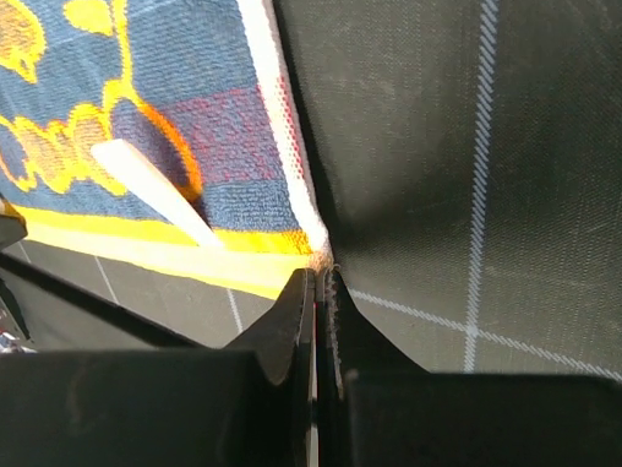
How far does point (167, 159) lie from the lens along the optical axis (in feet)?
0.556

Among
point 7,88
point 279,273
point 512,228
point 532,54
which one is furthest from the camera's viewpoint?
point 7,88

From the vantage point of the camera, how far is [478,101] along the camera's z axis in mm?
103

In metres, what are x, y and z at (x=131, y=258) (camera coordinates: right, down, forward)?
(-0.084, 0.011, 0.227)

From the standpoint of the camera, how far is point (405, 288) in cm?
14.7

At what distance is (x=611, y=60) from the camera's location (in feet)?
0.279

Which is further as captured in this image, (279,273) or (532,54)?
(279,273)

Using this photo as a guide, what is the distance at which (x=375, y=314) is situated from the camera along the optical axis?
0.531ft

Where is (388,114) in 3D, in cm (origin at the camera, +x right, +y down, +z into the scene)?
(1.9, -3.0, 11.8)

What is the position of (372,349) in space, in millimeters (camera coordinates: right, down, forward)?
(11, 21, 85)

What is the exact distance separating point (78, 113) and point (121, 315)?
6.18 inches

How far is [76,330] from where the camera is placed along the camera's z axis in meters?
0.363

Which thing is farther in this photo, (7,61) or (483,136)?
(7,61)

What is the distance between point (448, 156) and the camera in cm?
11.5

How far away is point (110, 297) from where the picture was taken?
29.4cm

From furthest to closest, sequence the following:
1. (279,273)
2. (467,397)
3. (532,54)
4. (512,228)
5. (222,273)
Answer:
(222,273) > (279,273) > (512,228) > (532,54) > (467,397)

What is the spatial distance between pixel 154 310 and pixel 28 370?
0.245 meters

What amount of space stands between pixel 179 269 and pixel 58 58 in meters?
0.093

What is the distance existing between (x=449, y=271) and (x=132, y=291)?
195mm

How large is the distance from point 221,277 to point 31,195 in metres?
0.138

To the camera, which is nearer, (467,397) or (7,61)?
(467,397)

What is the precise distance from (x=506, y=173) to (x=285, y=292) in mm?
60

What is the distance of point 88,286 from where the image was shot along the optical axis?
30.7cm
